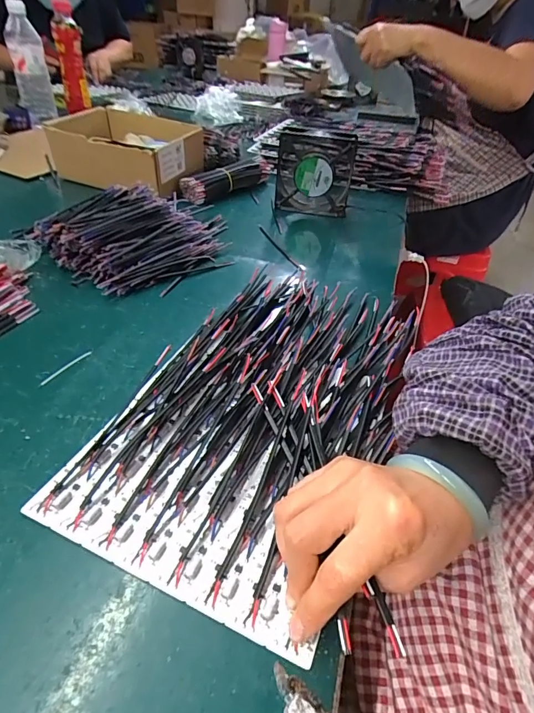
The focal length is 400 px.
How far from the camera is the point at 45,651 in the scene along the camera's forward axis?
211 millimetres

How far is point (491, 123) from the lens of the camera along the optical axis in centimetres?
102.8

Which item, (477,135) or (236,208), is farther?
(477,135)

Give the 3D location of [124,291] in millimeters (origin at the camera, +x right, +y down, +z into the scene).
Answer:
(-168, -76, 473)

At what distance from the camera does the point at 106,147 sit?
2.180 feet

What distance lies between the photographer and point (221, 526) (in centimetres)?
26.8

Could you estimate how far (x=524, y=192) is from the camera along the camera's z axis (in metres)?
1.101

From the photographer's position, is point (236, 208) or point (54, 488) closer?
point (54, 488)

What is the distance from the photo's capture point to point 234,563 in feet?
0.819

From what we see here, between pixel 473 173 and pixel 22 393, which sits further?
pixel 473 173

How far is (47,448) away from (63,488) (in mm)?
46

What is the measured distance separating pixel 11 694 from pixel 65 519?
3.49 inches

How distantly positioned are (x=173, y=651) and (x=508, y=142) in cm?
127.2

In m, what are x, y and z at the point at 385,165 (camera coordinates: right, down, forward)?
(0.228, -0.366, 0.768)

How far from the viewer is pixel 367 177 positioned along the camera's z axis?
2.565 ft

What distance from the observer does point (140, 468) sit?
29.6 cm

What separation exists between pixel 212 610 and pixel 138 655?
4.3 cm

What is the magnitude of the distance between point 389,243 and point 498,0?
0.750 metres

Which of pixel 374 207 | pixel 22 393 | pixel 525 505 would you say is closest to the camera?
pixel 525 505

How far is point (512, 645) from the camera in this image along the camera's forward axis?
247 mm

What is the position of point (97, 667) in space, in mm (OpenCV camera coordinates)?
(-88, 161, 208)

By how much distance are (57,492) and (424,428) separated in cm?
25.9

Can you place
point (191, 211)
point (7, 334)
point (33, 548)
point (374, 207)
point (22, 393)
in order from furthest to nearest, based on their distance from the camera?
point (374, 207), point (191, 211), point (7, 334), point (22, 393), point (33, 548)
